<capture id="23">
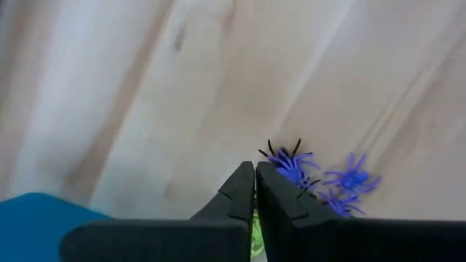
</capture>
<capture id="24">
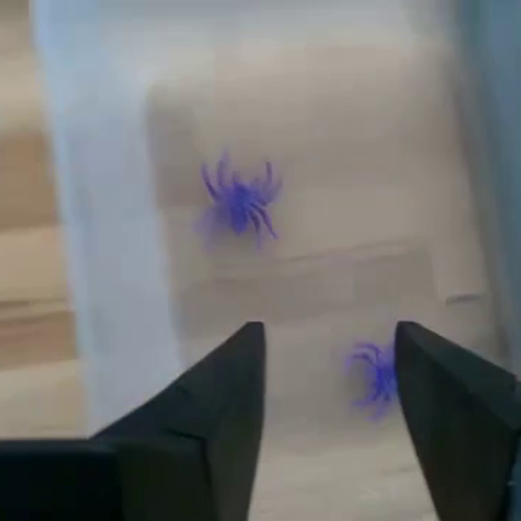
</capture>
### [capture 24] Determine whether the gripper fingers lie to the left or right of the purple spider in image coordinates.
Left

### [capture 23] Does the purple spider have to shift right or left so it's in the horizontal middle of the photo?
Left

